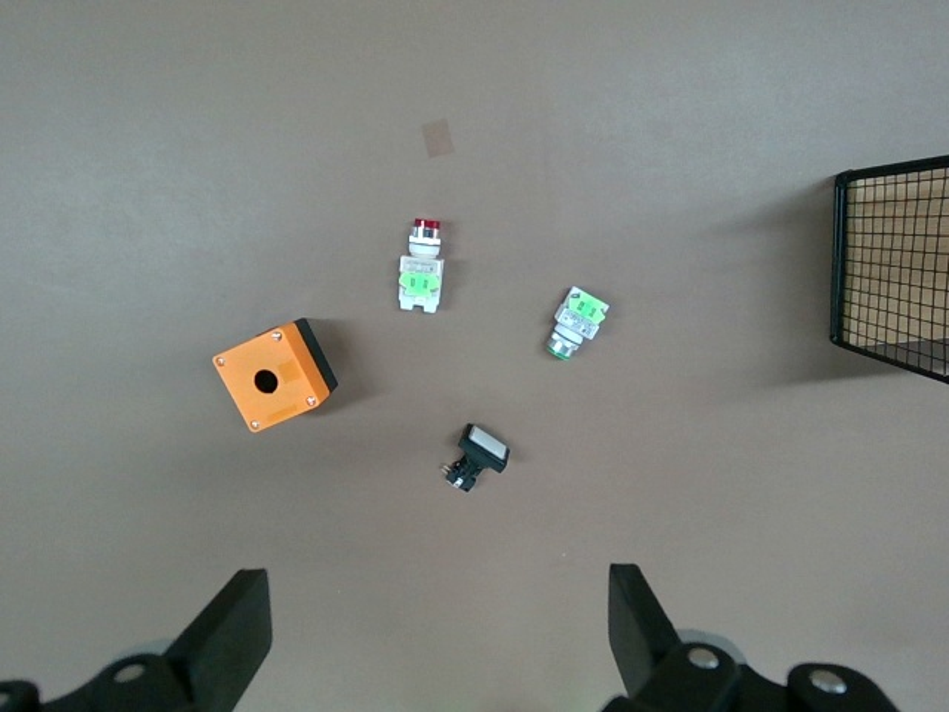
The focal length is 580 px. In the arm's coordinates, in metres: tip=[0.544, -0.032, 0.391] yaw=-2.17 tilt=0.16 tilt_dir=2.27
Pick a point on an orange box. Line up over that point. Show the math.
Orange box: pixel (278, 377)
Going straight down, the gripper lands at: (486, 326)
Error right in the image ~ -0.181 m
Error up in the image ~ -0.031 m
Image right, in the arm's axes = (cos(yaw), sin(yaw)) = (cos(-2.17), sin(-2.17)) = (-0.564, -0.826)
Image up, in the arm's axes = (-sin(yaw), cos(yaw)) = (0.826, -0.564)
Move = error right * image right + error up * image up = -0.181 * (-0.564, -0.826) + (-0.031) * (0.826, -0.564) = (0.076, 0.167) m
New position = tip + move = (0.544, -0.032) + (0.076, 0.167) = (0.620, 0.135) m
Distance to move = sqrt(0.076**2 + 0.167**2) = 0.183 m
Lined up before moving (within 0.02 m)? 0.183 >= 0.02, so no
